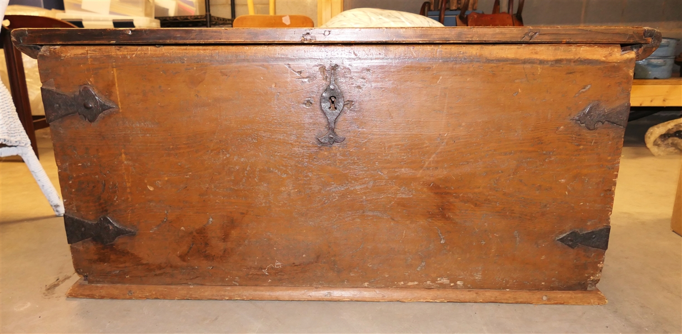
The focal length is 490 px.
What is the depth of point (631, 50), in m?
0.948
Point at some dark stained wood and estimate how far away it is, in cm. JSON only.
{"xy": [352, 36], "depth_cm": 93.4}
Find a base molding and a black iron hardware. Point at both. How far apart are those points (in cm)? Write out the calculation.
Base molding: at (337, 295), depth ≈ 108.0 cm
Black iron hardware: at (331, 109), depth ≈ 98.4 cm
Offset in the image plane ≈ 40.0 cm
Depth offset = 108.0 - 98.4 = 9.6 cm
Straight-line distance = √(offset in the image plane² + depth offset²) = √(40.0² + 9.6²) = 41.1 cm
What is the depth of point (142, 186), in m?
1.039
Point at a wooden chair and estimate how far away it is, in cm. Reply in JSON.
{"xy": [273, 21], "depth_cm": 199.5}
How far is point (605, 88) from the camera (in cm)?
96.0
